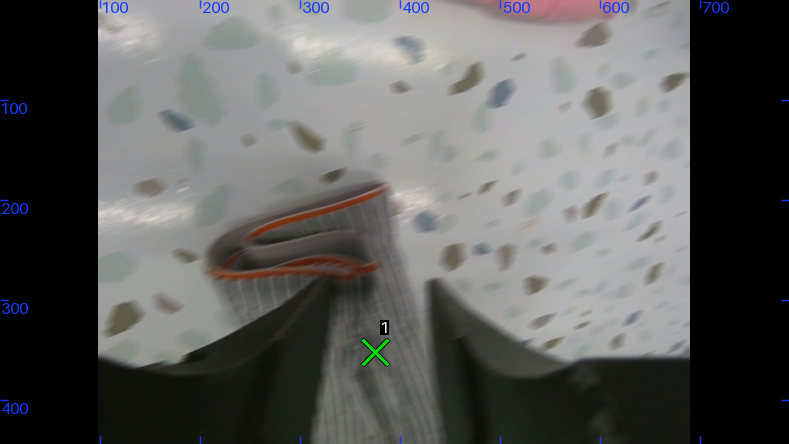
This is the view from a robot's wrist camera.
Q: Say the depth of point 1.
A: 20.7cm
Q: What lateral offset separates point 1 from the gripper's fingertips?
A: 0.6cm left
